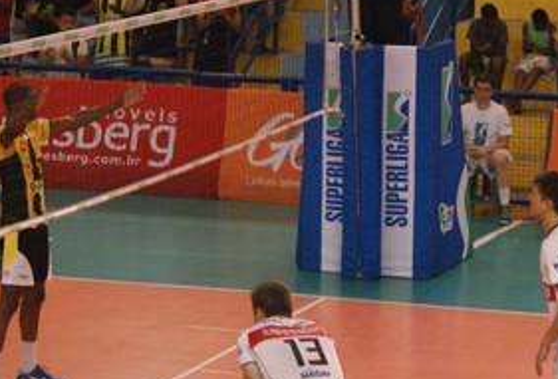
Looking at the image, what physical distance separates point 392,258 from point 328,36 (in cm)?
222

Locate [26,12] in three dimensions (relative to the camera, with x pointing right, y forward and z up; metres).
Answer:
(-3.23, 26.06, 2.27)

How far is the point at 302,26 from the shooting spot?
27019 mm

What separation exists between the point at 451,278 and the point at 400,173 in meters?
1.18

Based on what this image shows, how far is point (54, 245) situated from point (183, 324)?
12.5 ft

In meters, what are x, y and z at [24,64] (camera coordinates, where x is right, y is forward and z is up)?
(-2.97, 23.78, 1.46)

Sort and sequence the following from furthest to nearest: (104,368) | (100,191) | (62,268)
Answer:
1. (100,191)
2. (62,268)
3. (104,368)

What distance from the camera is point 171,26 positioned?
1013 inches

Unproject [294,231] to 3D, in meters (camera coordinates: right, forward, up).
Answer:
(0.17, 21.61, -0.44)

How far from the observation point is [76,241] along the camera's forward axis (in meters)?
20.7

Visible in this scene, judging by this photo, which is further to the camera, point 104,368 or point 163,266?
point 163,266

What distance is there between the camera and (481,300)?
18.4m

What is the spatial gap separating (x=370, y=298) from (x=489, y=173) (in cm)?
433

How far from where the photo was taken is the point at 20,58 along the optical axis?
1004 inches

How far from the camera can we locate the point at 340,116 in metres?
18.6

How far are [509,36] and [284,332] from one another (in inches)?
645

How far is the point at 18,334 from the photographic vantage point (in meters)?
16.5

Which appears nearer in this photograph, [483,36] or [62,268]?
[62,268]

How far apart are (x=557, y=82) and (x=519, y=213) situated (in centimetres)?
259

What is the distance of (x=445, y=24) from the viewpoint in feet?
89.9

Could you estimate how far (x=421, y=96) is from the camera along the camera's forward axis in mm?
18800

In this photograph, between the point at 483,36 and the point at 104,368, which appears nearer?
the point at 104,368

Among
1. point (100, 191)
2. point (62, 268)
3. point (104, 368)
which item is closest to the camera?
point (104, 368)
